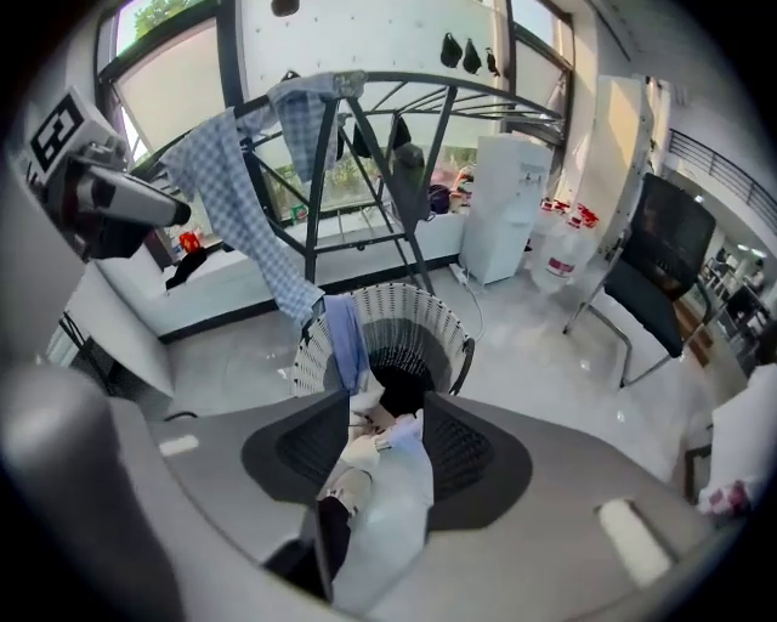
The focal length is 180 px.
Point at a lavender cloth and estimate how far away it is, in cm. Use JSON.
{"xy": [352, 360], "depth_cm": 57.1}
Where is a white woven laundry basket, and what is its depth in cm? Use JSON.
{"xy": [414, 333], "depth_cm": 64.9}
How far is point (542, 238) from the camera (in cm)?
99.9
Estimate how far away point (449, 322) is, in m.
0.471
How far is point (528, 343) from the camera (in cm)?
81.1
